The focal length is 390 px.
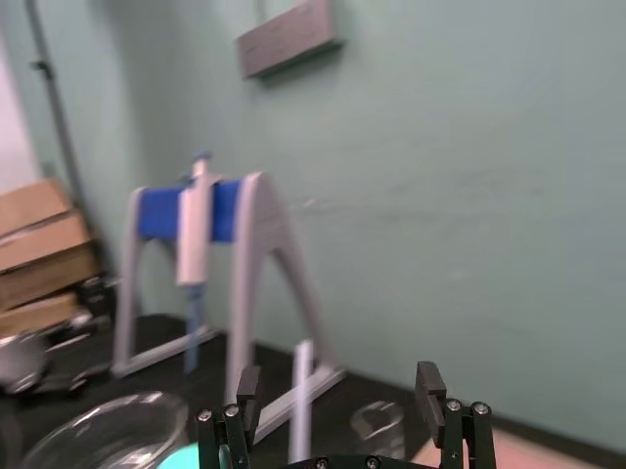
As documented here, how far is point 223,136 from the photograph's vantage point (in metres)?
0.992

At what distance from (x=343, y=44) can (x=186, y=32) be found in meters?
0.514

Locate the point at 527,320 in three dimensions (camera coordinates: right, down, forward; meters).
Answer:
(0.335, 0.128, 0.608)

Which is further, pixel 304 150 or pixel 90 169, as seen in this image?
pixel 90 169

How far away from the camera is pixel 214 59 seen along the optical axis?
37.19 inches

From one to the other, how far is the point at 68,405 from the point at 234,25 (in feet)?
2.661

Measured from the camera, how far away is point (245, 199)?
1.262 ft

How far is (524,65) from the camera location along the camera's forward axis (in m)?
0.530

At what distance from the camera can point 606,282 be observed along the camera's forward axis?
1.730 ft

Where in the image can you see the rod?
[301, 396]

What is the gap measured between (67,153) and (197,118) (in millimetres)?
357

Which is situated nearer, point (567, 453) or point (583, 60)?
point (567, 453)

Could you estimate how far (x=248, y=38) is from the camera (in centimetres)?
80.4

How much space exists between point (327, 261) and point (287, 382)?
1.250 ft

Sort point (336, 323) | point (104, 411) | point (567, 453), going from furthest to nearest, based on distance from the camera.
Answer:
point (336, 323) → point (567, 453) → point (104, 411)

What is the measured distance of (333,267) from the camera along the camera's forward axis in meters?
0.851

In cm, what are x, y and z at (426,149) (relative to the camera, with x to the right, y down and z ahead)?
(18.6, -15.4, 65.1)

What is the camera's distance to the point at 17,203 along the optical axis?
1.488 meters
